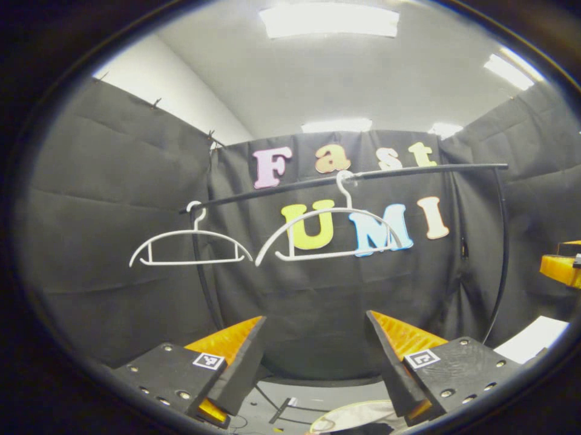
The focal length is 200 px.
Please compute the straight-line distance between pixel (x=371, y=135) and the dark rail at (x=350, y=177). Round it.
roughly 109cm

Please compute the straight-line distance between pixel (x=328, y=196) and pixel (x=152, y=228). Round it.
roughly 102cm

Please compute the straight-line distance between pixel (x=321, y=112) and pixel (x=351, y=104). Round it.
roughly 49cm

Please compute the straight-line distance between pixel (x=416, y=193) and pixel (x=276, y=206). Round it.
roughly 90cm

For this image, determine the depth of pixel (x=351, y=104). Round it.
roughly 212cm

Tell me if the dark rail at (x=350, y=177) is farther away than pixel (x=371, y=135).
nope

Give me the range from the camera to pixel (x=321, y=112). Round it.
roughly 242cm

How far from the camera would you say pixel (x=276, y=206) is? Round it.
roughly 121cm

